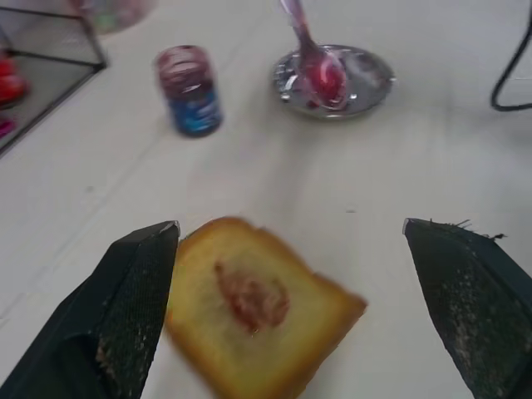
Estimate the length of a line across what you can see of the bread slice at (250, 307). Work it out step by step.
True size ≈ 10.3 cm
Opposite edges: (202, 375), (291, 251)
Size in the image = √((291 - 202)² + (375 - 251)²) = 153 px
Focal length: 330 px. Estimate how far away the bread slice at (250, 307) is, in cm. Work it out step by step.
Distance = focal length · true size / size in the image = 330 · 10.3 / 153 = 22.2 cm
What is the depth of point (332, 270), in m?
0.257
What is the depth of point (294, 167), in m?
0.325
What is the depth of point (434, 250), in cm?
8.7
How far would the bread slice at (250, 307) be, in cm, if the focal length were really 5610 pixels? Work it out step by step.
Distance = focal length · true size / size in the image = 5610 · 10.3 / 153 = 377.7 cm
